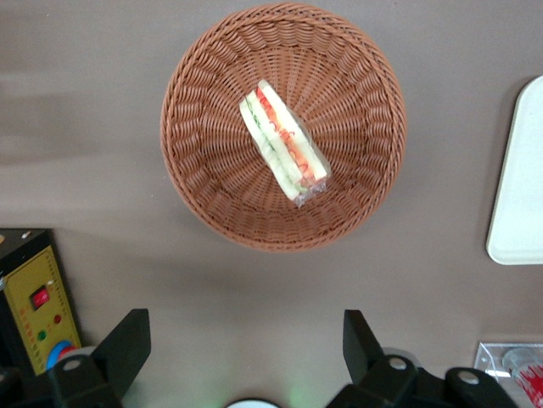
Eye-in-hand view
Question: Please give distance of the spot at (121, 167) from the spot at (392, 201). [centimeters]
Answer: Measured point to point, the spot at (121, 167) and the spot at (392, 201) are 39.2 centimeters apart.

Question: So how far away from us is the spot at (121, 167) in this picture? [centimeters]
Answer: Relative to the camera, the spot at (121, 167) sits at a depth of 47.2 centimeters.

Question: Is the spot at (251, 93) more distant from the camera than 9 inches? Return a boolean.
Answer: true

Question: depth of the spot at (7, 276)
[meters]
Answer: The camera sees the spot at (7, 276) at a depth of 0.427 meters.

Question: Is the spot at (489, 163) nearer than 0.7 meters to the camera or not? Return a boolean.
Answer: true

